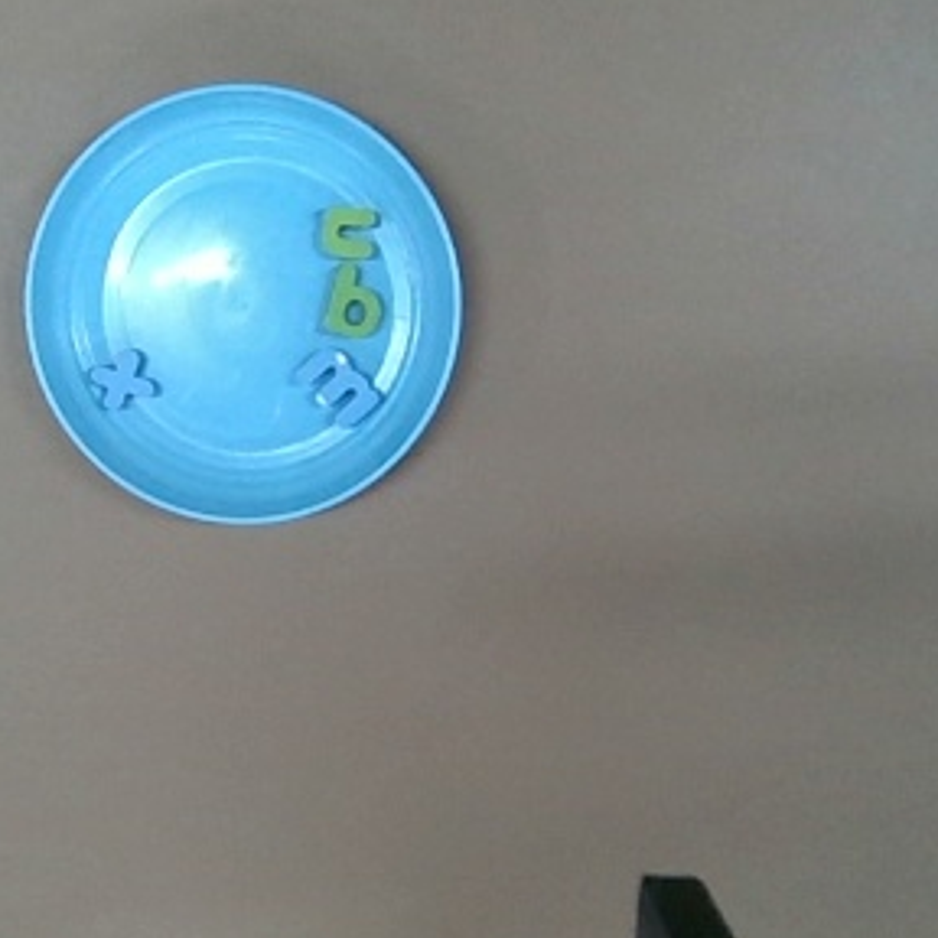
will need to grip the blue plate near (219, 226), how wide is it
around 200 millimetres
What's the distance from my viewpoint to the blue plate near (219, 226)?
around 589 millimetres
